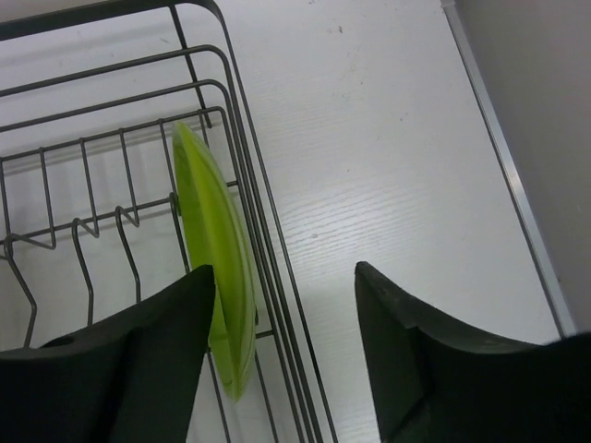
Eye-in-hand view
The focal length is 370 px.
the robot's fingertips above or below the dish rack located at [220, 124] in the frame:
below
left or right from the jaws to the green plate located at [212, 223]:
left
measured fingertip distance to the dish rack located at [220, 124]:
185 mm
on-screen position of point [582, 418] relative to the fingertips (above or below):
below
